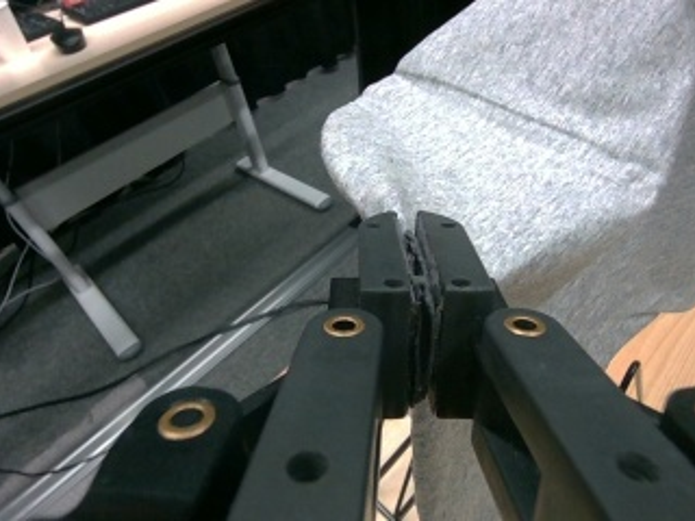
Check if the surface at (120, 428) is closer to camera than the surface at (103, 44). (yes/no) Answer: no
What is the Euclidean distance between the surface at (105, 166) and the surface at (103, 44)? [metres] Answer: 0.54
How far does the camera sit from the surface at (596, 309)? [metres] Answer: 0.17
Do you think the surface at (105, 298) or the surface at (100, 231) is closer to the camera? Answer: surface at (105, 298)
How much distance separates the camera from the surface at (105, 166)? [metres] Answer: 1.43
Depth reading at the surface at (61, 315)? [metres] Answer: 1.49
